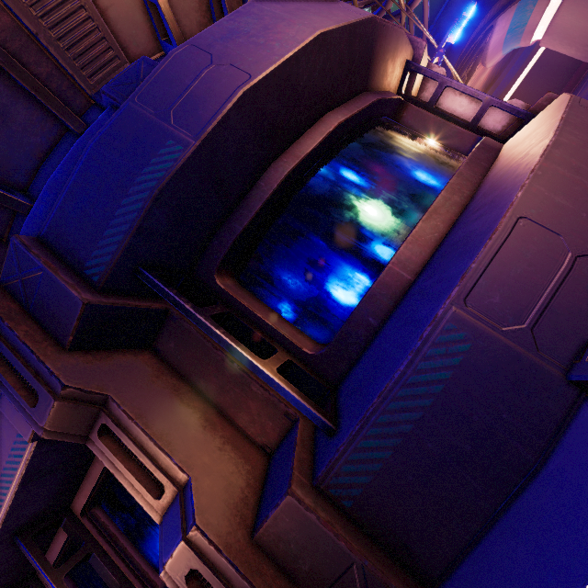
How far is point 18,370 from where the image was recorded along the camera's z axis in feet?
5.52

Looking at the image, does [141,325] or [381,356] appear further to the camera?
[141,325]

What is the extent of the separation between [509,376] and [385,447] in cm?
64

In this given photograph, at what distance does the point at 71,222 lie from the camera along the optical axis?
193 cm

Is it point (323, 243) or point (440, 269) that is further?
point (323, 243)

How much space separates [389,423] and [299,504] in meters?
0.55

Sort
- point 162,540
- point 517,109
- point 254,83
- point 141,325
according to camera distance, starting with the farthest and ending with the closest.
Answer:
point 517,109 > point 141,325 > point 254,83 > point 162,540

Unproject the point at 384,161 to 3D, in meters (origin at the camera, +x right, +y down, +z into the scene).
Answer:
(0.81, -1.19, 2.63)

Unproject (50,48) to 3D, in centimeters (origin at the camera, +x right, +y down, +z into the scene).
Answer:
(-174, -176, 210)

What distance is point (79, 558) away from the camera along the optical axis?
8.93 ft

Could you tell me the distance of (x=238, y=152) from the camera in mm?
2045

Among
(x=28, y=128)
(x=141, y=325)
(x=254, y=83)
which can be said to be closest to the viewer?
(x=254, y=83)

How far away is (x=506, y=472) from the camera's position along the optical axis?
1244 millimetres

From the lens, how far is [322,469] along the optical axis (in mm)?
1455

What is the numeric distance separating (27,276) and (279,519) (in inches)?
81.0

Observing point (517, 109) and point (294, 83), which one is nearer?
point (294, 83)

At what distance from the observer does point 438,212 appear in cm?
214

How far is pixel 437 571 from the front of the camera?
1.29 meters

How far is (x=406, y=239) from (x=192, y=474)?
195 centimetres

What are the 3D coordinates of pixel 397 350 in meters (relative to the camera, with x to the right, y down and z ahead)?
(0.53, 0.29, 1.51)

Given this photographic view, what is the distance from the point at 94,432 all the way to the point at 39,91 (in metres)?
2.36

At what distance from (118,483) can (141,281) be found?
2321 mm

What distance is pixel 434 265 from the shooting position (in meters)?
1.85
